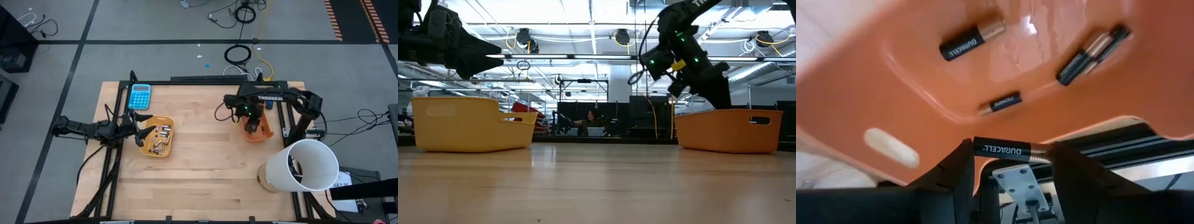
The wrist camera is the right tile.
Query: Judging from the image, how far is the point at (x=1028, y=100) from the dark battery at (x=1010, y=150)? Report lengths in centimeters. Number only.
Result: 10.4
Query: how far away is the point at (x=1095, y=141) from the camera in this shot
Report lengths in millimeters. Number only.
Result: 246
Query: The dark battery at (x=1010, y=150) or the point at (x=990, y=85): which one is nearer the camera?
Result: dark battery at (x=1010, y=150)
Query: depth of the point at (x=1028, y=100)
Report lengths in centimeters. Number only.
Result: 19.9
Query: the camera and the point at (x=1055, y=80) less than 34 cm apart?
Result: Yes
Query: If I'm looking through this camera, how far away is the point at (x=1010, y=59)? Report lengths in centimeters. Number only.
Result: 17.4
